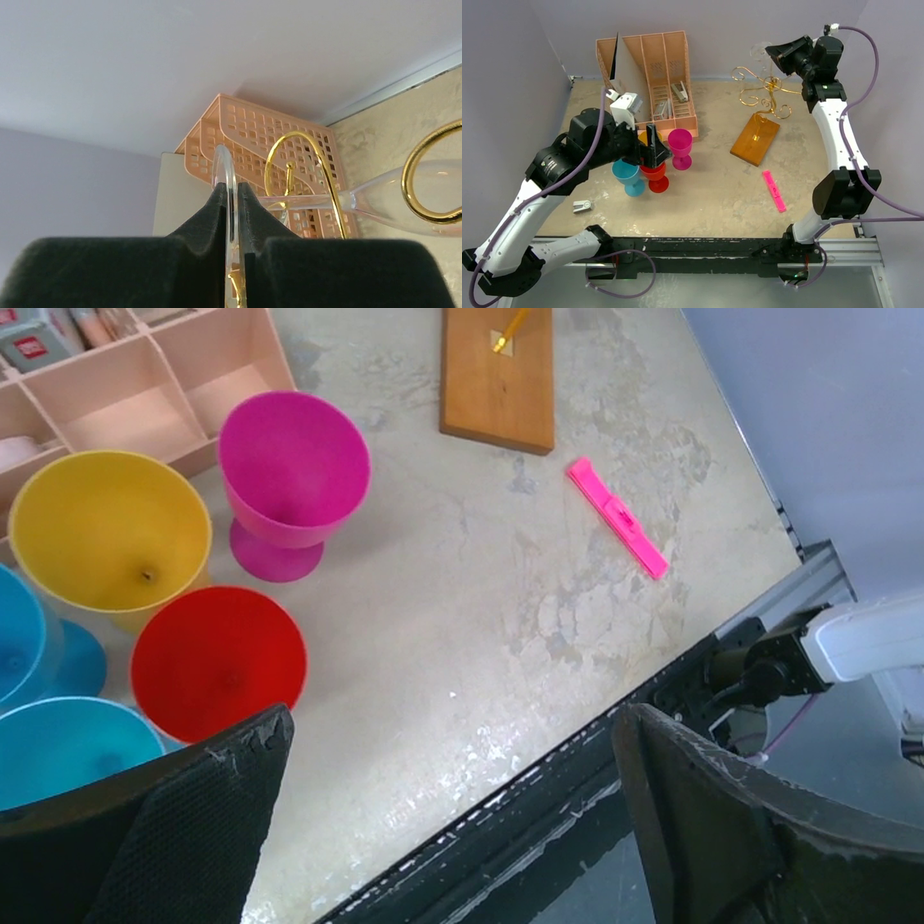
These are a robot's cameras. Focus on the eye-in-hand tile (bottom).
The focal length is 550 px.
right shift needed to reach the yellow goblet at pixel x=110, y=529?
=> no
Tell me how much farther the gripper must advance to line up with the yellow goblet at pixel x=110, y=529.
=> around 17.6 cm
